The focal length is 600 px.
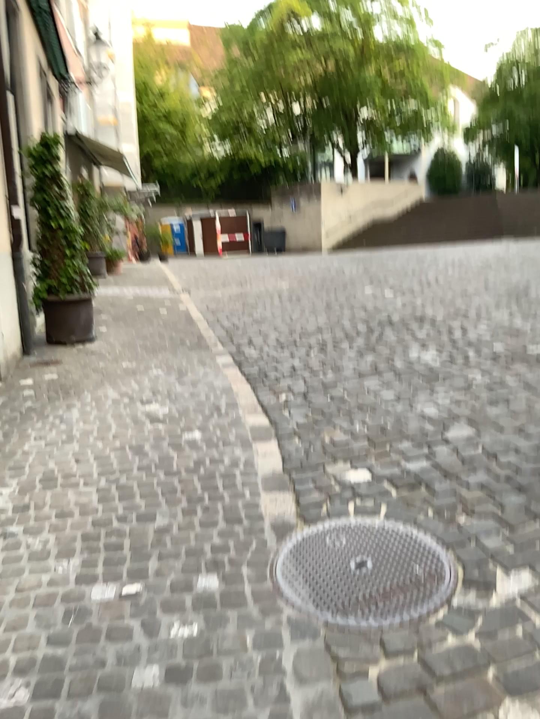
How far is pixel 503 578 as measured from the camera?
2.27 metres

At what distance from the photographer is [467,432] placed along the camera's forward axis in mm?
3633

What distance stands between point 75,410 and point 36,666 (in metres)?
2.52

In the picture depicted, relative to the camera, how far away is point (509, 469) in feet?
10.2

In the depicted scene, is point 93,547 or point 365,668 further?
point 93,547

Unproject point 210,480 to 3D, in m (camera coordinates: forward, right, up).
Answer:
(3.16, -0.32, -0.65)

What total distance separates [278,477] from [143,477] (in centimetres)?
72

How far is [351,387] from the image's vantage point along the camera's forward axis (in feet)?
15.3

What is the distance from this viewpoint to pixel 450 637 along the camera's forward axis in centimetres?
201

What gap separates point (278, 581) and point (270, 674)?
1.58ft

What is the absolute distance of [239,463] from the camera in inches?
133

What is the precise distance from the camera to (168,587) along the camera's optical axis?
2307 mm

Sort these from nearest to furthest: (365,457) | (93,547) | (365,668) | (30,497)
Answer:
1. (365,668)
2. (93,547)
3. (30,497)
4. (365,457)

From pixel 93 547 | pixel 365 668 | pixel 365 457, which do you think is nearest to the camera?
pixel 365 668

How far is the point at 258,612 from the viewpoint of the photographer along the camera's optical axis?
85.3 inches

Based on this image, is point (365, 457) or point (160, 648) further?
point (365, 457)

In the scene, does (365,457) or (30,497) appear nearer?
(30,497)

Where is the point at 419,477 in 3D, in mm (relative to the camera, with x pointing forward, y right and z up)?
(3135, 773, -628)

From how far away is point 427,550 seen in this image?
2.48 m

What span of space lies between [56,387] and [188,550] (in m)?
2.70

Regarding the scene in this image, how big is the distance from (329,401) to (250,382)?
31.2 inches

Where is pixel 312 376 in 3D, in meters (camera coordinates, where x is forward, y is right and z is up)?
(4.98, 0.34, -0.16)

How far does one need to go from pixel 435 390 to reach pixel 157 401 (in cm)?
206
